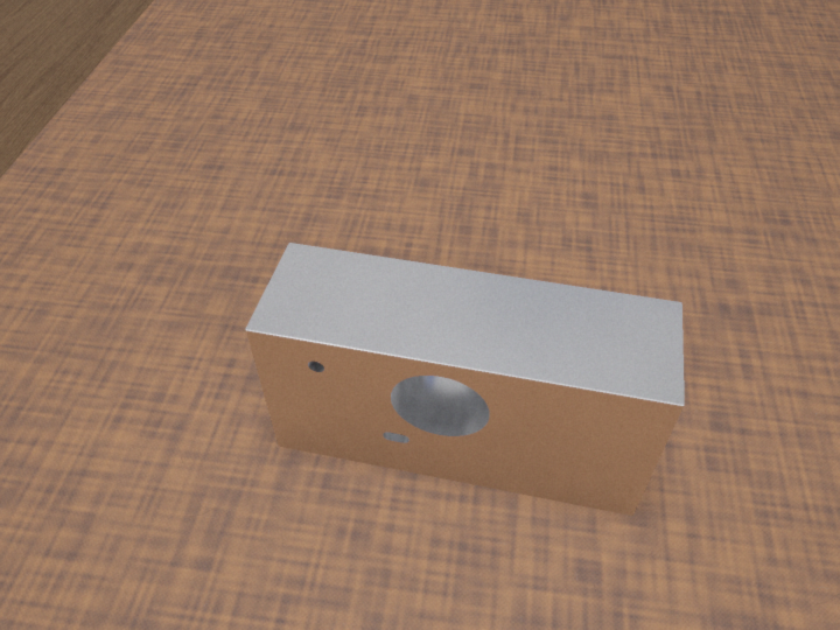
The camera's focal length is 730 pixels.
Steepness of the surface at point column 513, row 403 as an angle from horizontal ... 90 deg
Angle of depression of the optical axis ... 48 deg
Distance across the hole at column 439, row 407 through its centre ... 5 cm
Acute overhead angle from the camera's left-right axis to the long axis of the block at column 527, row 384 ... 13 deg
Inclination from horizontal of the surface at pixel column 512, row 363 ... 0 deg
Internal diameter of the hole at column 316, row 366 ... 1 cm
